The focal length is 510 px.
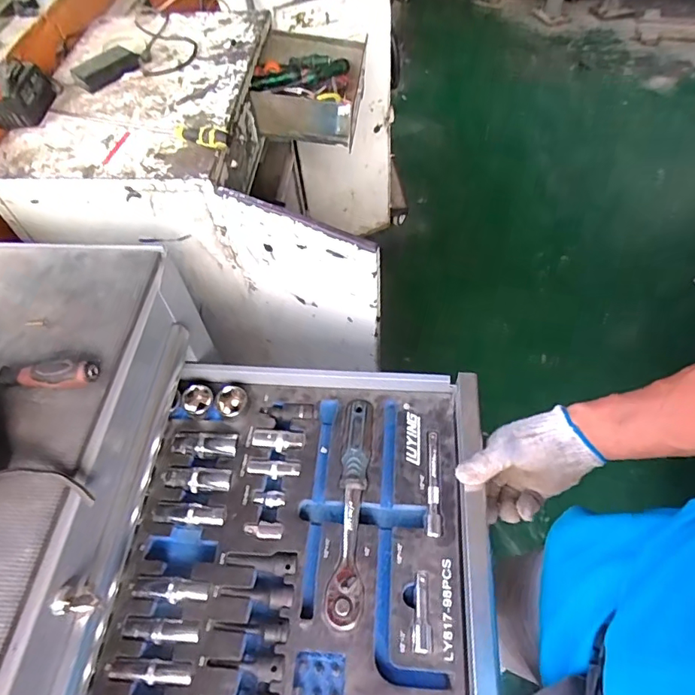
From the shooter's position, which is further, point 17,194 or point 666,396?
point 17,194

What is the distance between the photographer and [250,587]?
1.768 feet

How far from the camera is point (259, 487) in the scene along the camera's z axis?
59.7 centimetres

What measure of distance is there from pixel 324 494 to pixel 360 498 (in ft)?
0.139

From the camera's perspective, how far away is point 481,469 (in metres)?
0.536

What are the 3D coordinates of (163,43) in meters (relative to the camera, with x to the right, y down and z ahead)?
(-0.365, -0.605, 1.013)

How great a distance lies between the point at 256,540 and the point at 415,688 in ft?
0.701

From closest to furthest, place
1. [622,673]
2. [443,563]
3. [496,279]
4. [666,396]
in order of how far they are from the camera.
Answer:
[622,673] → [666,396] → [443,563] → [496,279]

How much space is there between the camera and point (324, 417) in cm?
66.1

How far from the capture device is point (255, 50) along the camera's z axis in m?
1.014

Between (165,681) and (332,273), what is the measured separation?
561 millimetres

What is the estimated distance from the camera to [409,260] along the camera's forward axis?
1.949 metres

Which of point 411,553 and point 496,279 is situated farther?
point 496,279

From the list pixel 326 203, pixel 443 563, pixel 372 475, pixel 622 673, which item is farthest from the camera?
pixel 326 203

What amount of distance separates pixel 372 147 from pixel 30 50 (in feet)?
2.905

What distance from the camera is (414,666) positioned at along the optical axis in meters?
0.490

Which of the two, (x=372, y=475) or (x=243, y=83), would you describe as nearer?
(x=372, y=475)

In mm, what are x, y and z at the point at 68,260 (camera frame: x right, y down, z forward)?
(-308, -96, 561)

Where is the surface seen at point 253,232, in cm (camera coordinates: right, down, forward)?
(-15.4, -18.7, 83.0)

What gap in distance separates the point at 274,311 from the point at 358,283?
264 millimetres

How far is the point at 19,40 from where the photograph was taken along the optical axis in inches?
36.21

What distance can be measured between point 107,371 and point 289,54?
926mm

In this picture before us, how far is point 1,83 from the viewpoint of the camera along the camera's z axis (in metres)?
0.833
